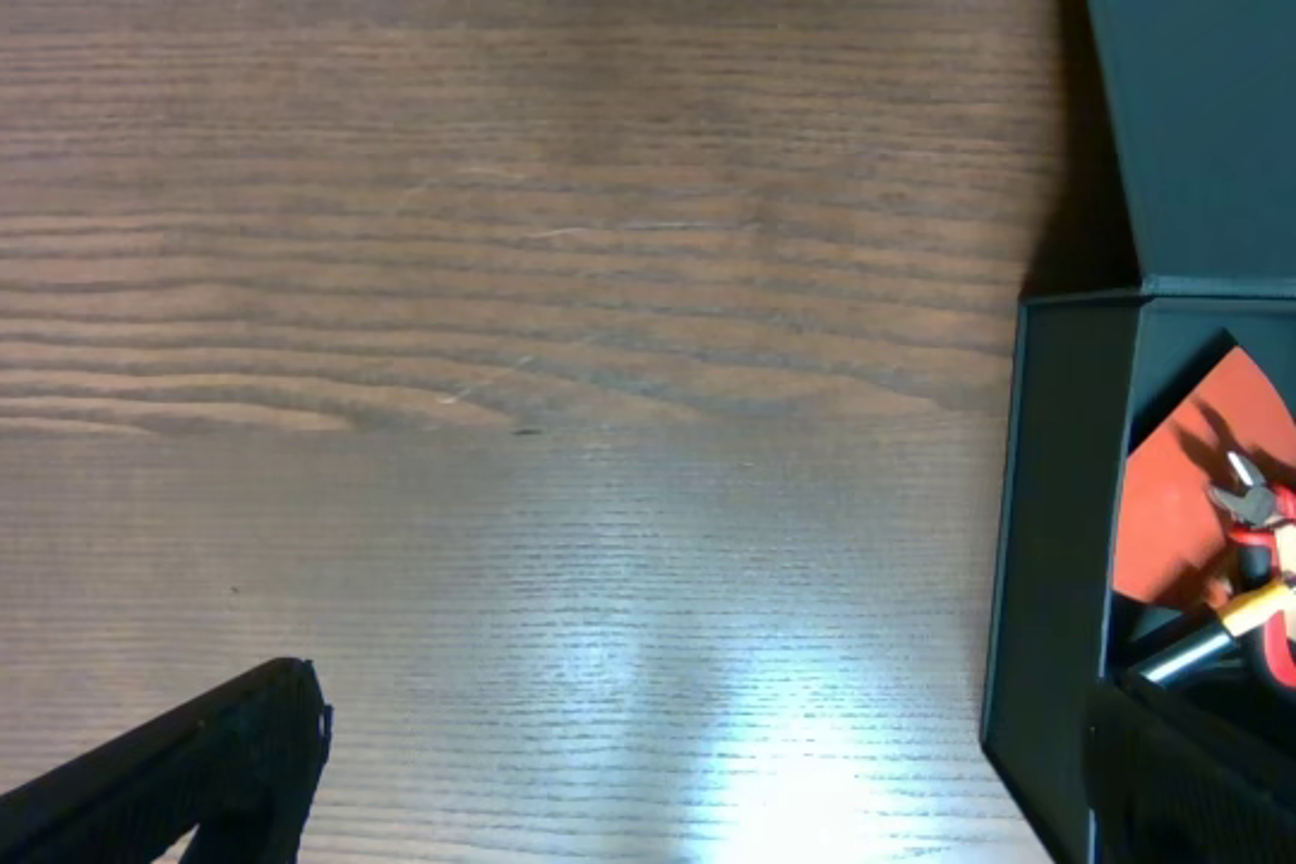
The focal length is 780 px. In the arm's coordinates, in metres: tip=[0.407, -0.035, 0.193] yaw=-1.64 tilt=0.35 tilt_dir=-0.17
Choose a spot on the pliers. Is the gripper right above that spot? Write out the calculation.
Pliers: pixel (1263, 505)
Where the gripper would land: (683, 466)
Gap right in the image ≈ 0.199 m
Gap up in the image ≈ -0.006 m
Image right, in the arm's axes = (cos(yaw), sin(yaw)) = (cos(-1.64), sin(-1.64)) = (-0.069, -0.998)
Image up, in the arm's axes = (-sin(yaw), cos(yaw)) = (0.998, -0.069)
Move = gap right * image right + gap up * image up = 0.199 * (-0.069, -0.998) + (-0.006) * (0.998, -0.069) = (-0.020, -0.198) m
Goal = tip + move = (0.407, -0.035) + (-0.020, -0.198) = (0.387, -0.233) m
Length of the move = sqrt((-0.020)^2 + (-0.198)^2) = 0.199 m
Lined up (within 0.02 m)? 0.199 >= 0.02, so no
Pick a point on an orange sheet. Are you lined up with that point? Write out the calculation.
Orange sheet: pixel (1232, 416)
Where the gripper would land: (683, 466)
Gap right in the image ≈ 0.200 m
Gap up in the image ≈ 0.023 m
Image right, in the arm's axes = (cos(yaw), sin(yaw)) = (cos(-1.64), sin(-1.64)) = (-0.069, -0.998)
Image up, in the arm's axes = (-sin(yaw), cos(yaw)) = (0.998, -0.069)
Move = gap right * image right + gap up * image up = 0.200 * (-0.069, -0.998) + 0.023 * (0.998, -0.069) = (0.009, -0.201) m
Goal = tip + move = (0.407, -0.035) + (0.009, -0.201) = (0.416, -0.236) m
Length of the move = sqrt(0.009^2 + (-0.201)^2) = 0.201 m
Lined up (within 0.02 m)? 0.201 >= 0.02, so no
